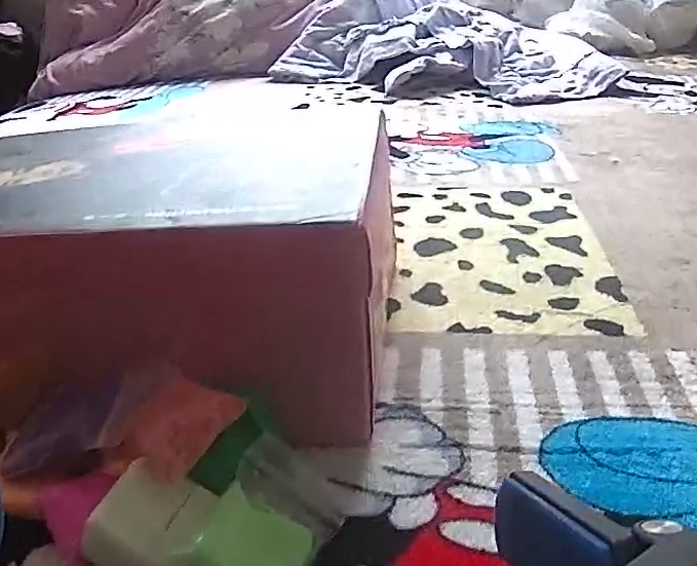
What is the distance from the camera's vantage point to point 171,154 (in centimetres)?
42.0

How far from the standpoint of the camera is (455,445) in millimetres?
348

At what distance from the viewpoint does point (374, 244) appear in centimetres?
33.3

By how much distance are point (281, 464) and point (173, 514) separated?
50 millimetres

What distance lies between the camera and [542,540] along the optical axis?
10.9 centimetres

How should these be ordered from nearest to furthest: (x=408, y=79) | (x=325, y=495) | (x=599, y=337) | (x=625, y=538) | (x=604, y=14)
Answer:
(x=625, y=538) < (x=325, y=495) < (x=599, y=337) < (x=408, y=79) < (x=604, y=14)

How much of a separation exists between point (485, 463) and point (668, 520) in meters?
0.09

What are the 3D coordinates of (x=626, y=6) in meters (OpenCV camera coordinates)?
(0.559, -0.539, 1.371)

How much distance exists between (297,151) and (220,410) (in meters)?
0.17

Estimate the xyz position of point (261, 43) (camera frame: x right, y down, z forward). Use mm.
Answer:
(-143, -411, 1263)

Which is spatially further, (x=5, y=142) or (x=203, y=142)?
(x=5, y=142)

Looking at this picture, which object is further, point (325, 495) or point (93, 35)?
point (93, 35)

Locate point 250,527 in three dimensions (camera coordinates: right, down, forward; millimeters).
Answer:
(-35, 90, 271)

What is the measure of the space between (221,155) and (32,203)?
0.10m

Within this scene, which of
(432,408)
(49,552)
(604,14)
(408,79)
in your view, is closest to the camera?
(49,552)

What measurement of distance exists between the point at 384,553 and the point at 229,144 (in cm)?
24.8

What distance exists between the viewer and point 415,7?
129.8 cm

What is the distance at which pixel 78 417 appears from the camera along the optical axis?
0.31m

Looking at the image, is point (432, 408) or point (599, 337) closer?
point (432, 408)

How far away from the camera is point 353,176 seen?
36.0 cm

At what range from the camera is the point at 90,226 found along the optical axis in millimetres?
317

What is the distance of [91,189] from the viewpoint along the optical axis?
370 millimetres

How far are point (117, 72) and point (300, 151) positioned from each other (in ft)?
3.25
